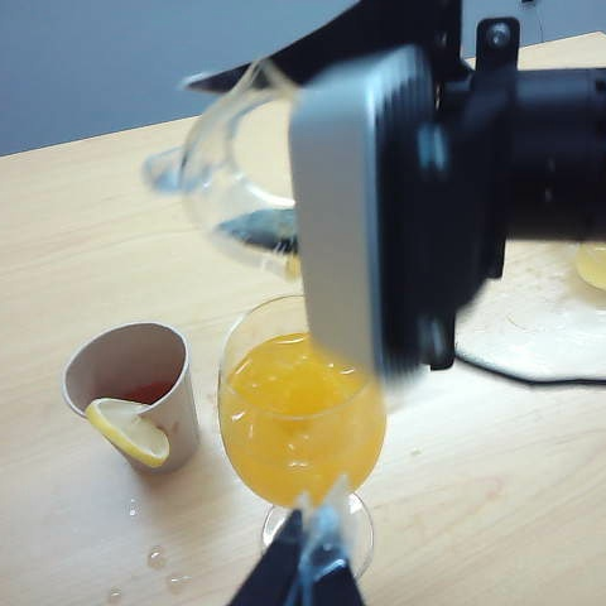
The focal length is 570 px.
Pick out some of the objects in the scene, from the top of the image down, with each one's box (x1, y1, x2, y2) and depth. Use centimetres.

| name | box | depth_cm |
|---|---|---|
| glass of orange juice | [218, 295, 386, 574] | 22.2 |
| paper cup | [62, 322, 199, 472] | 40.4 |
| lemon slice | [86, 398, 169, 467] | 32.2 |

